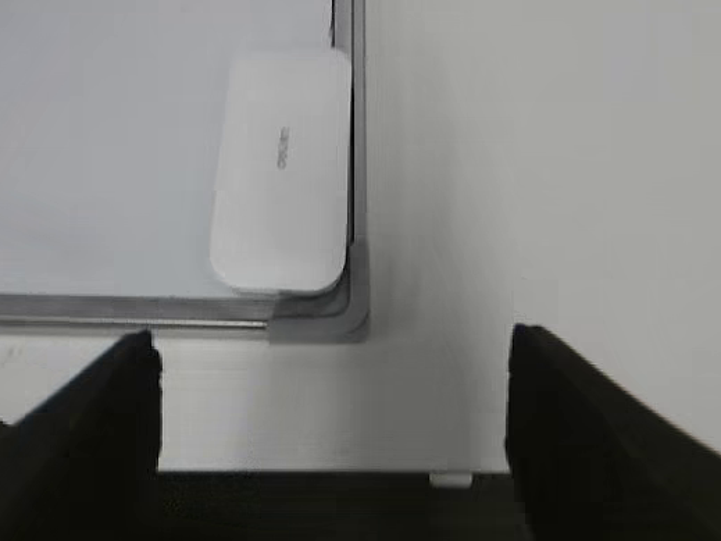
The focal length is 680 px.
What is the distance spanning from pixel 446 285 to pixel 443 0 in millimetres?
177

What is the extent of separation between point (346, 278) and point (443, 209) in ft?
0.221

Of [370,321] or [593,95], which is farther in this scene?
[593,95]

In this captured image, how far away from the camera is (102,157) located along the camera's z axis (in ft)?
1.124

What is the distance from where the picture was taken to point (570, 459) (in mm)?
94

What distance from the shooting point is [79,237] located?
1.074 ft

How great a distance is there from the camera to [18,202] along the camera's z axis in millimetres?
333

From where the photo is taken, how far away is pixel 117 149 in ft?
1.130

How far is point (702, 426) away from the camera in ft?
1.048

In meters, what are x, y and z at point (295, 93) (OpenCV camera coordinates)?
(-0.032, -0.087, 0.331)

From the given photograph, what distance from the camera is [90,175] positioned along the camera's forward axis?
0.339m

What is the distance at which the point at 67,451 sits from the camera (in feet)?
0.275

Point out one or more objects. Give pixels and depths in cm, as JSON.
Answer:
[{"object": "white table", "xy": [559, 132], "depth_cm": 36.8}]

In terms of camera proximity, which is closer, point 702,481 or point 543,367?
point 702,481

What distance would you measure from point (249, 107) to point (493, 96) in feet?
0.449

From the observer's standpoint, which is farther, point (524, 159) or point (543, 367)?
point (524, 159)

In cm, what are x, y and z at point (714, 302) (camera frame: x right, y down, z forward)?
(17.0, 1.5, 33.8)

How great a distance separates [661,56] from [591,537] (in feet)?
1.195
